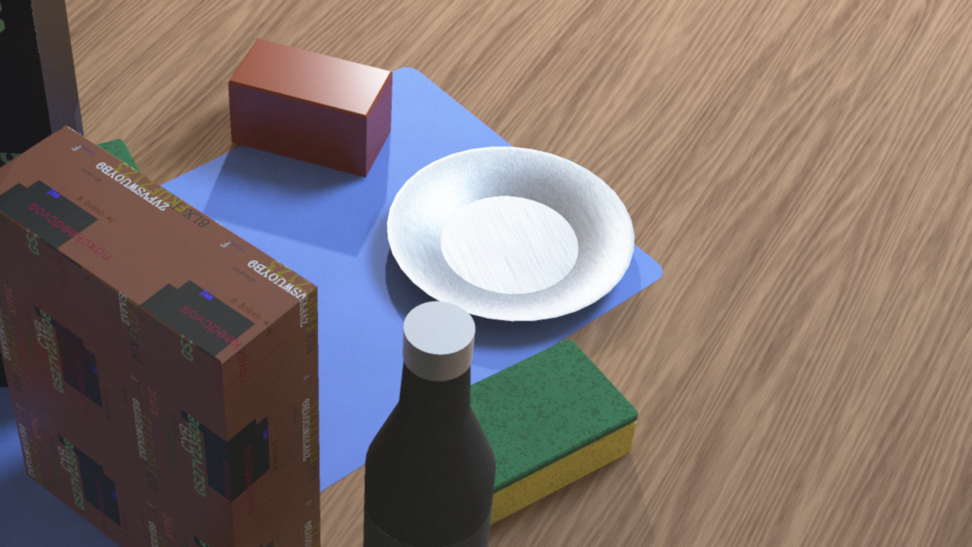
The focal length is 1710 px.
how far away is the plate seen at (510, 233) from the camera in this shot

108.1 centimeters

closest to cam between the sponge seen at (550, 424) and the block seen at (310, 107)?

the sponge

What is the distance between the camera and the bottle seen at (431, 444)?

74.4 centimeters

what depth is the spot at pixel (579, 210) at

109.3 centimeters

